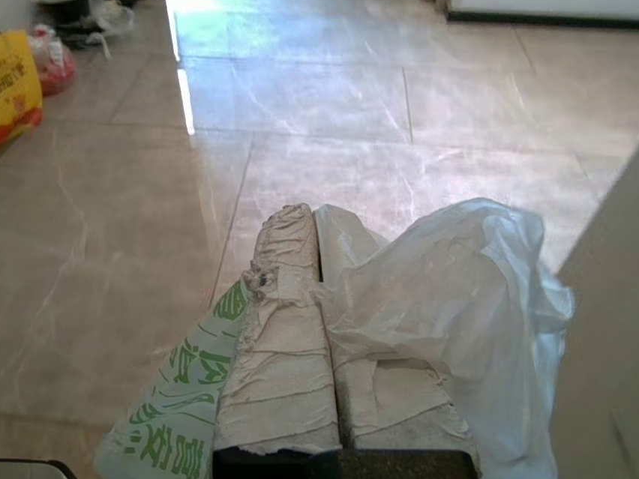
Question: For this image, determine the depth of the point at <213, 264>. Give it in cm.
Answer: 96.8 centimeters

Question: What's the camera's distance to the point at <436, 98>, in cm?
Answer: 147.1 centimeters

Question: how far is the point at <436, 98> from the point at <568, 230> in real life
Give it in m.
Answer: 0.571 meters

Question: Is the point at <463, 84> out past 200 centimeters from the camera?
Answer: no

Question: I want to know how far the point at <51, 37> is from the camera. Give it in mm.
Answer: 1337 millimeters

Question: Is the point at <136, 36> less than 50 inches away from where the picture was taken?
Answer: no

